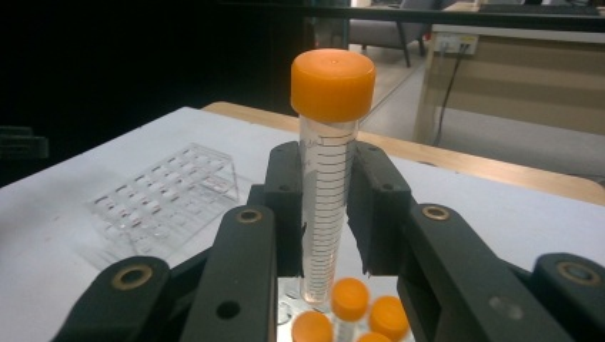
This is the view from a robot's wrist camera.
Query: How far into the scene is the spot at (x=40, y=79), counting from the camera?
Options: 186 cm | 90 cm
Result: 90 cm
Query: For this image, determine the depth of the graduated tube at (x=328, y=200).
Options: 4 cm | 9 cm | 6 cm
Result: 9 cm
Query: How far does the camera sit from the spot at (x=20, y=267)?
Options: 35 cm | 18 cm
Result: 35 cm
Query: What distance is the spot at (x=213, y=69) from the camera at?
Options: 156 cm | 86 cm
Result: 156 cm
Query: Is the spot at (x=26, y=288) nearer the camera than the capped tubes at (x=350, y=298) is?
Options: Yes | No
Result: No
